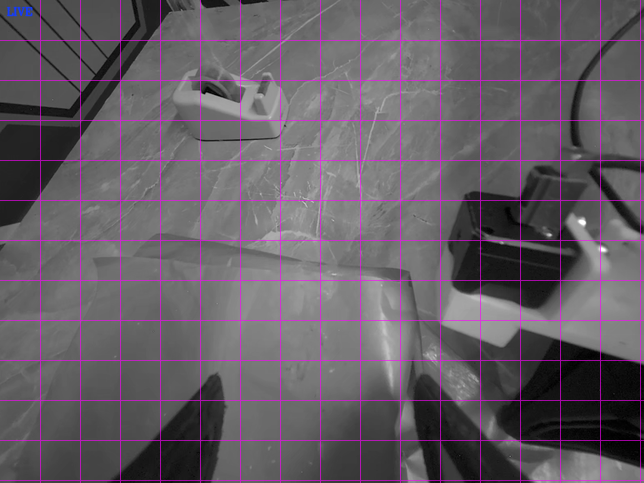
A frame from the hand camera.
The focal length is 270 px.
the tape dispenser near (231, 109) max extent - 12.2 centimeters
